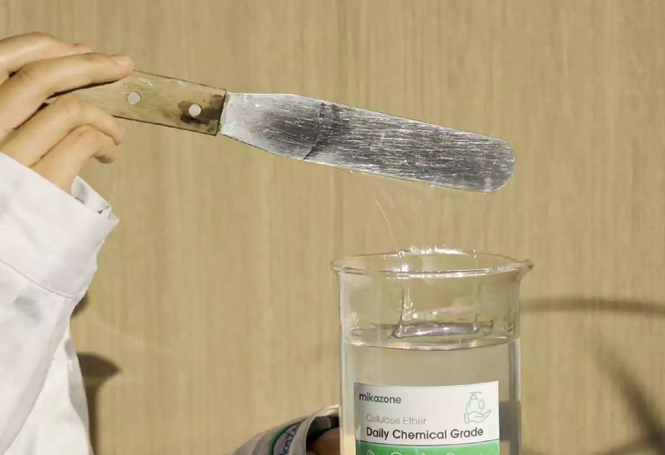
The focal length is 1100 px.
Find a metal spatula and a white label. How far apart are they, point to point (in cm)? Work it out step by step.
Metal spatula: at (315, 131), depth: about 62.2 cm
White label: at (426, 414), depth: about 58.9 cm
Gap across the image: about 16.6 cm
Depth gap = 62.2 - 58.9 = 3.3 cm
Straight-line distance = sqrt(gap across the image^2 + depth gap^2) = sqrt(16.6^2 + 3.3^2) = 16.9 cm
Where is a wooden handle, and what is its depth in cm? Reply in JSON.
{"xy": [159, 102], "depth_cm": 60.7}
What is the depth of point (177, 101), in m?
0.607
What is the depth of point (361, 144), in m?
0.630
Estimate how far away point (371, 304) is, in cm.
65.0
